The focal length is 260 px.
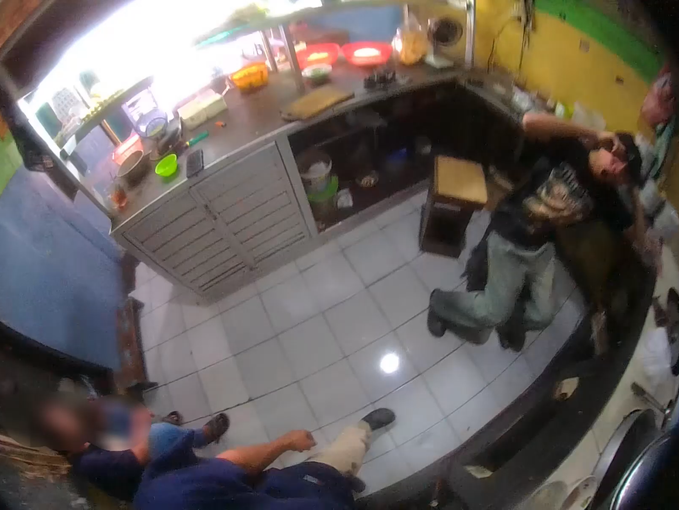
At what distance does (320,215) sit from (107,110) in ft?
4.58

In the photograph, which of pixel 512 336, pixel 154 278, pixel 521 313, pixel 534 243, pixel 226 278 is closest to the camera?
pixel 534 243

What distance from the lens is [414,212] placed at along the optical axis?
173.6 cm

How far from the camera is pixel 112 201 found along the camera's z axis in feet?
2.65

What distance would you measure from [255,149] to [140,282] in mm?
1781

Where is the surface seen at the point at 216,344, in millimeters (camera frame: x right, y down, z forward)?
(-799, 599, 1520)

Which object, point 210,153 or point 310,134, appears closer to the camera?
point 210,153

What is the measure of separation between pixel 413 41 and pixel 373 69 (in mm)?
416

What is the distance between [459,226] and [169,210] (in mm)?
1555

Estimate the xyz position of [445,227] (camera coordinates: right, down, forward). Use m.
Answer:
(0.627, -0.156, 1.451)

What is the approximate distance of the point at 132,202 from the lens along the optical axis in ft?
2.89

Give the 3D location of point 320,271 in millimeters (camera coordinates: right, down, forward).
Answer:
(-117, 103, 1644)

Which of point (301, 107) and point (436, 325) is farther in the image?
point (436, 325)

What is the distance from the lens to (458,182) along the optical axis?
1.16 metres

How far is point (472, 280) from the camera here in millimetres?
1530

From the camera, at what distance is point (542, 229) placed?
84.2 cm

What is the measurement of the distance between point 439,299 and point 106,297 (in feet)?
7.41

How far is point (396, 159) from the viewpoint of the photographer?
5.837ft

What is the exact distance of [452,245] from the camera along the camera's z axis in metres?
1.52

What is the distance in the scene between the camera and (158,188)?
3.012ft

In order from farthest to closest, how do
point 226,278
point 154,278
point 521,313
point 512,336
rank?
1. point 154,278
2. point 226,278
3. point 512,336
4. point 521,313

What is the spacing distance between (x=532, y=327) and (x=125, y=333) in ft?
8.65

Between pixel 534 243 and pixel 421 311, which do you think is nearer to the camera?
pixel 534 243
